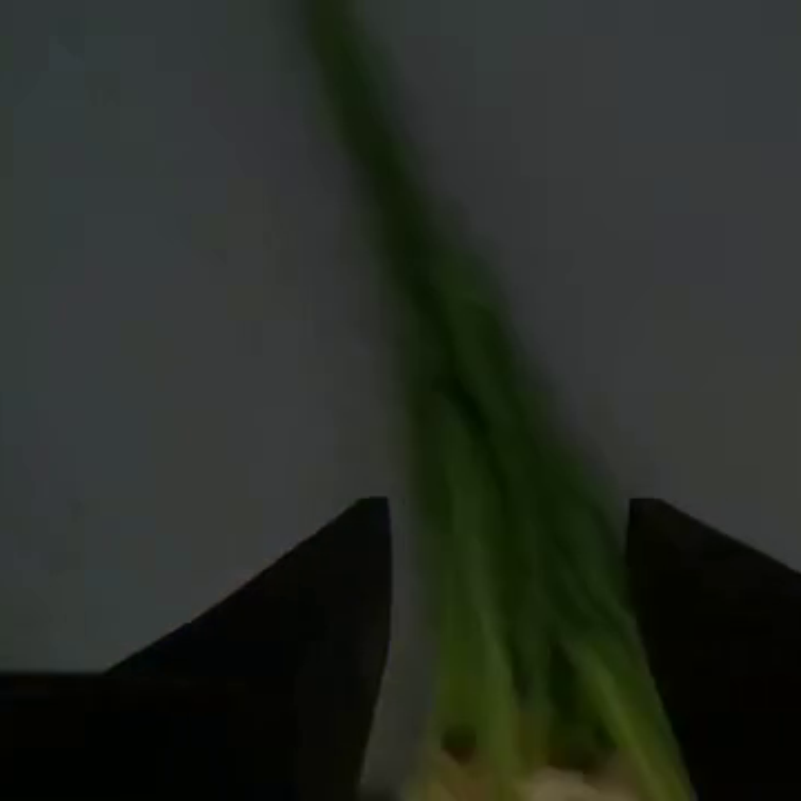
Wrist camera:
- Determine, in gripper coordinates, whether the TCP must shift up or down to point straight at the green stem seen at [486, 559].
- Down.
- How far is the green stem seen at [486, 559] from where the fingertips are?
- 4.9cm.
